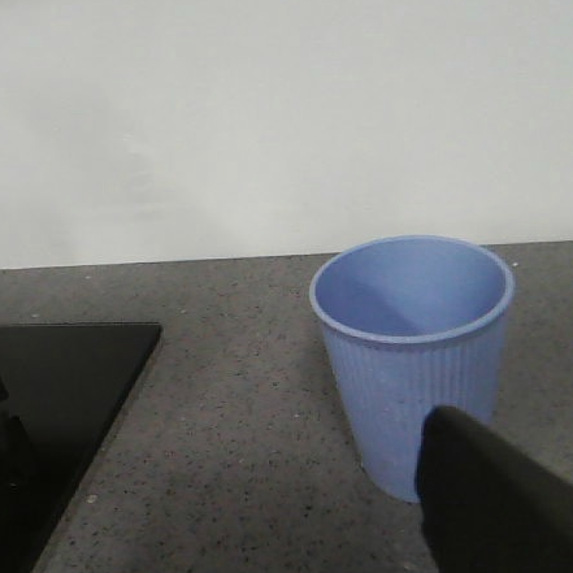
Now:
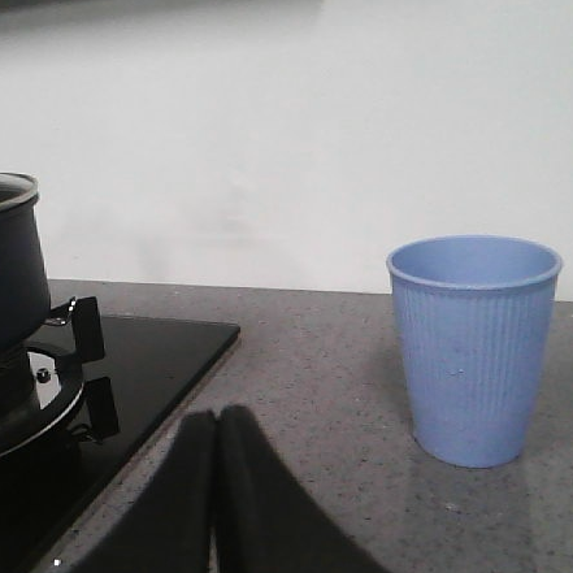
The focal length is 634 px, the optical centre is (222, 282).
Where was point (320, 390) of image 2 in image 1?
[255, 405]
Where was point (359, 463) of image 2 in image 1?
[305, 512]
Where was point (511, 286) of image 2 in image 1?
[458, 334]
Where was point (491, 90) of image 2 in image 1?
[409, 15]
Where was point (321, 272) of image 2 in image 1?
[244, 236]
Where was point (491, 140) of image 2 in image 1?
[413, 74]
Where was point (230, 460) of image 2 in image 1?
on the gripper
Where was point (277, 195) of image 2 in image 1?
[182, 158]
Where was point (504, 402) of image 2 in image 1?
hidden
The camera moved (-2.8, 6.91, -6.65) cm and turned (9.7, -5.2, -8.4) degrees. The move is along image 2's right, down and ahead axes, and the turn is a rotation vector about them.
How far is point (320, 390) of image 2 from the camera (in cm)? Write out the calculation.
Same point in image 1: (255, 405)
Lens distortion: small
With the camera's turn undone = (255, 405) rotated by (-9.7, 5.2, 8.4) degrees = (289, 531)
Parallax in y = 531 - 390 = 141 px
Pixels from centre = 531 - 282 = 249 px
Depth = (focal length × move down - pixels from centre × move ahead) / parallax = (634 × 6.91 - 249 × (-6.65)) / 141 = (4380.94 - (-1655.85)) / 141 = 6036.79 / 141 = 42.8 cm
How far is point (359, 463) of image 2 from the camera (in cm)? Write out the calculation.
Same point in image 1: (305, 512)
Lens distortion: small
With the camera's turn undone = (305, 512) rotated by (-9.7, 5.2, 8.4) degrees = (327, 662)
Parallax in y = 662 - 463 = 199 px
Pixels from centre = 662 - 282 = 380 px
Depth = (focal length × move down - pixels from centre × move ahead) / parallax = (634 × 6.91 - 380 × (-6.65)) / 199 = (4380.94 - (-2527)) / 199 = 6907.94 / 199 = 34.7 cm
